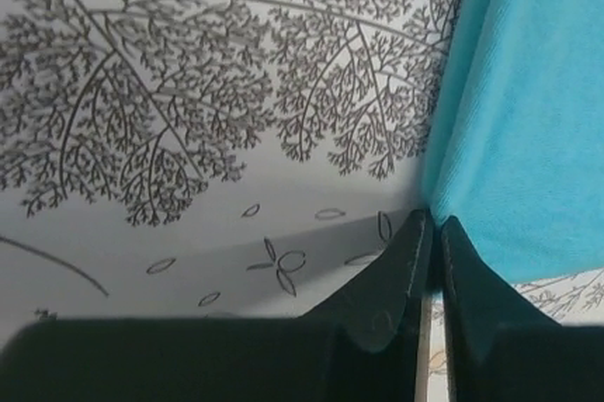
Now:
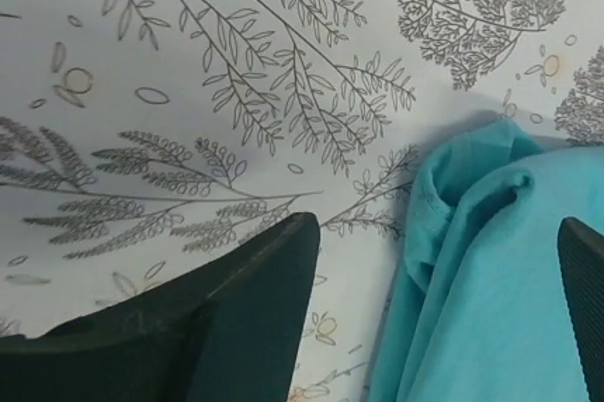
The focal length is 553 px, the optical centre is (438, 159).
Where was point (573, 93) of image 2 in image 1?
out of view
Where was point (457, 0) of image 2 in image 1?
out of view
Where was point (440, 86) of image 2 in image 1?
out of view
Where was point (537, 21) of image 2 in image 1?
out of view
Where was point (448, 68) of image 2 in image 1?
out of view
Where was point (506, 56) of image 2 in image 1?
out of view
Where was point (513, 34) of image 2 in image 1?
out of view
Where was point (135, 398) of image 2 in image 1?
on the gripper
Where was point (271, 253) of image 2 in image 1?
on the gripper
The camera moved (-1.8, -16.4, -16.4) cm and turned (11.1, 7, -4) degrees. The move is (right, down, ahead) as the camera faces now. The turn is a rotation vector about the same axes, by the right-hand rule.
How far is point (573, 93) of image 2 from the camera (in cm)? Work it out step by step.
In image 1: out of view, so can't triangulate
Depth by eye ≈ 24.0 cm
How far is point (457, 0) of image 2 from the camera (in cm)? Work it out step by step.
In image 1: out of view, so can't triangulate
Depth by eye ≈ 18.5 cm
